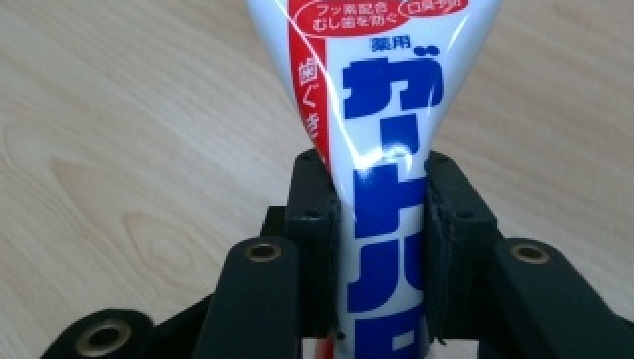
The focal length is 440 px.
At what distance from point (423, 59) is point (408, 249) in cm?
3.7

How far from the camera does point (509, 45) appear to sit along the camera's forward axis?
0.228 meters

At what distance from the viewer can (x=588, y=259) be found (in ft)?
0.597

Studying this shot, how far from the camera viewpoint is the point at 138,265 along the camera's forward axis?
21.0 cm

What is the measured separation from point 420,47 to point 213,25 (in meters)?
0.207

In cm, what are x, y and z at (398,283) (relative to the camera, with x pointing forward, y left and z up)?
(8.7, -1.6, -2.0)

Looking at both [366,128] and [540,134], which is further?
[540,134]

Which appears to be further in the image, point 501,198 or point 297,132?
point 297,132

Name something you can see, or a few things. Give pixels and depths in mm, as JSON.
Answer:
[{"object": "white toothpaste tube", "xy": [376, 115], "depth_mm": 84}]

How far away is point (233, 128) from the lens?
0.231m

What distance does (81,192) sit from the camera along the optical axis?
22.9 cm

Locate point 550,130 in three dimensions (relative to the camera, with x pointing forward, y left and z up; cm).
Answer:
(20.6, -11.3, 2.4)

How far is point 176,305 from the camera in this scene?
7.86 inches

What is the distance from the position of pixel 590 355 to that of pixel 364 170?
47 millimetres

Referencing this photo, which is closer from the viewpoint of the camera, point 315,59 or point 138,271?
point 315,59

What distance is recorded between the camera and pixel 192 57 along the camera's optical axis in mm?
254

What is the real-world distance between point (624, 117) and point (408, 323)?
0.183 metres

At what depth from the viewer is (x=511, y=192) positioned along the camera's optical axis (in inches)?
7.78
